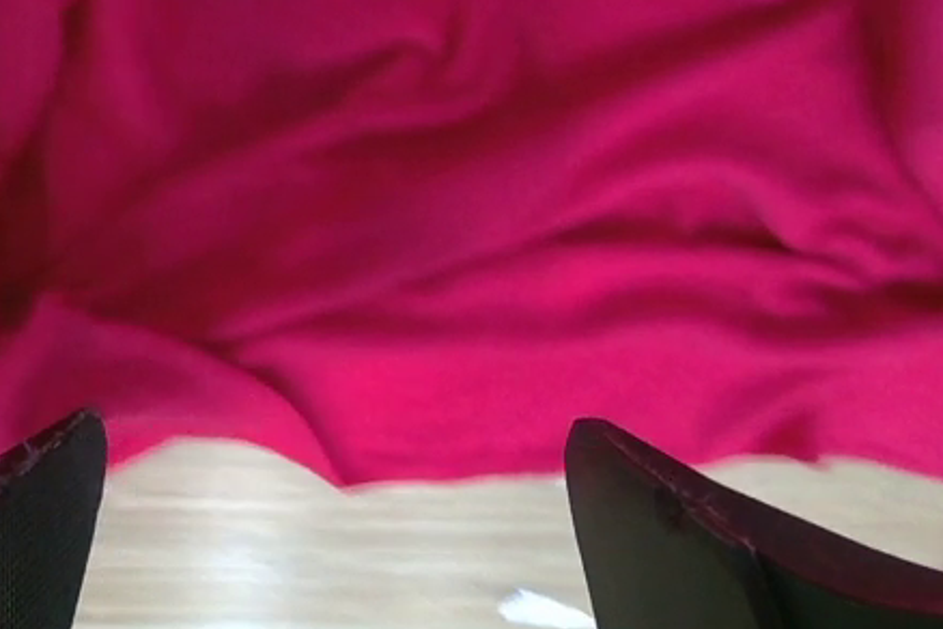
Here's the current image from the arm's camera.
(1) If this photo were flipped horizontally, would the small white scrap near [524, 606] appear on the right or left side of the gripper?
Solution: left
(2) Would shifting the gripper slightly rightward, as seen by the camera, bring it nearer to the small white scrap near [524, 606]?
Solution: yes
